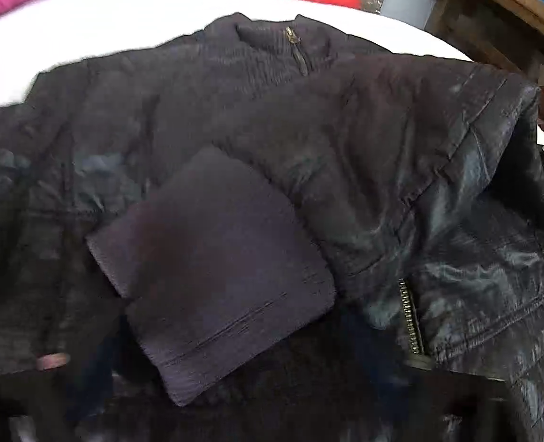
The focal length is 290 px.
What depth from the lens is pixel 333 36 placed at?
28.7 centimetres

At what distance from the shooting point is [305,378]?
4.17 inches

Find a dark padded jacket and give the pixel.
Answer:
(148, 144)

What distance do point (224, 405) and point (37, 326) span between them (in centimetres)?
9.1

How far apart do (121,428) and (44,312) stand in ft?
0.211

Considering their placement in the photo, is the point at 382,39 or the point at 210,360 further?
the point at 382,39

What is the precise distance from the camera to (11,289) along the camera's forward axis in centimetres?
9.8

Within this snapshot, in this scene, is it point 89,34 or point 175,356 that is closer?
point 175,356

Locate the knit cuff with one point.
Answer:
(210, 267)

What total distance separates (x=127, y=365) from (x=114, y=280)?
0.037m

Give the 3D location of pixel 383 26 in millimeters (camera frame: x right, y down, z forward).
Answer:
(227, -364, 438)

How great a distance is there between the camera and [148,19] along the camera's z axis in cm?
29.8

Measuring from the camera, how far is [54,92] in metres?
0.163

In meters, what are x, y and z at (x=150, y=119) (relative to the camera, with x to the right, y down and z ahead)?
(-0.072, -0.062, 0.158)

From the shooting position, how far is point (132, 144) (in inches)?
5.75

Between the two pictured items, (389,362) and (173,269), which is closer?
(389,362)

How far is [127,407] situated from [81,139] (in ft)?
0.479

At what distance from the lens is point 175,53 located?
22.7 centimetres

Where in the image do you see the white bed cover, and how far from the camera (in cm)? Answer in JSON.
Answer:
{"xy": [120, 10], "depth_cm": 28.0}

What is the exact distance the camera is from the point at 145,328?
9.4 centimetres
